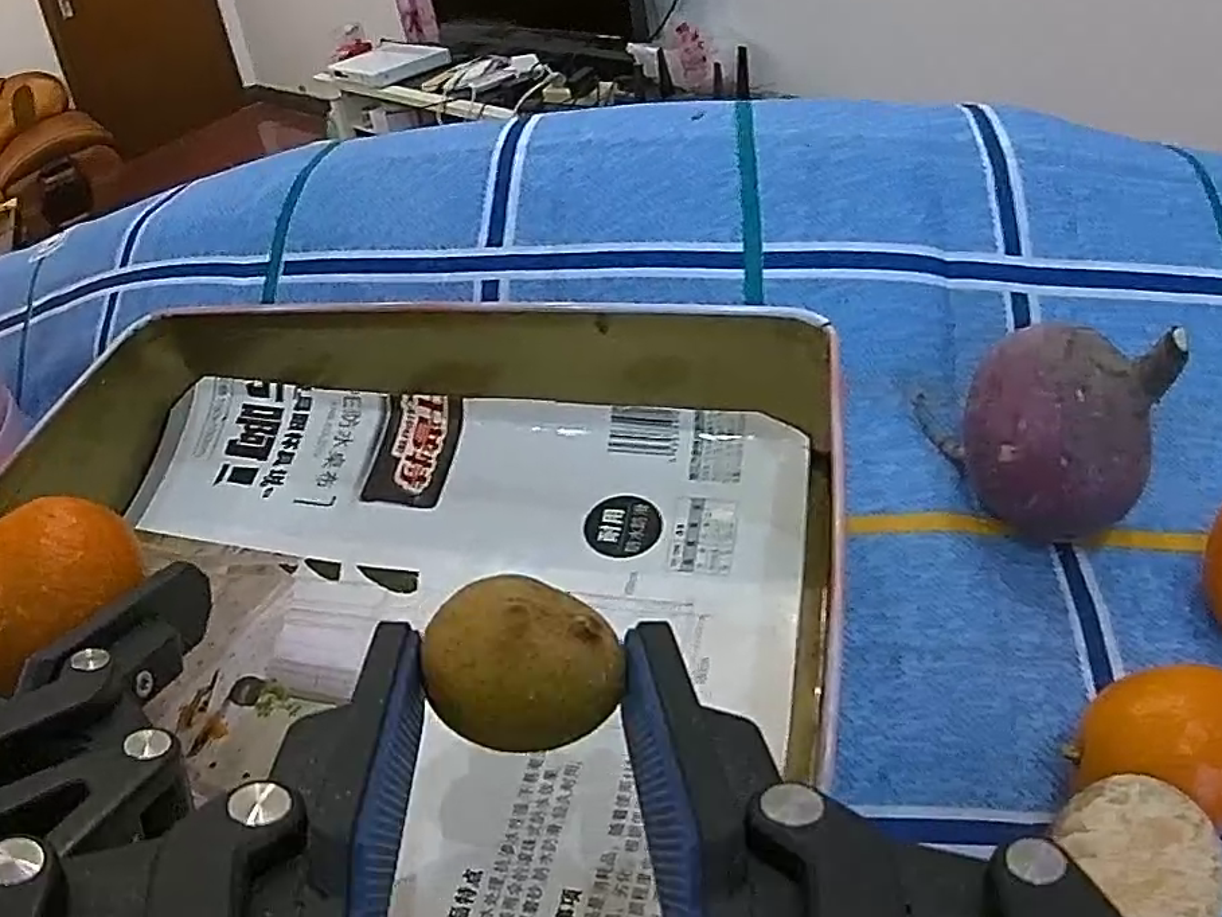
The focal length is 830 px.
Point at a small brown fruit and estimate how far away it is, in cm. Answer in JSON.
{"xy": [523, 670], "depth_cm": 10.6}
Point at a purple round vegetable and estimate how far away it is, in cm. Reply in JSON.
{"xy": [1054, 451], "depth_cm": 15.0}
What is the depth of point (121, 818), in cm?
8.9
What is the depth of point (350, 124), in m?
2.305
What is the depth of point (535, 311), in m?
0.202
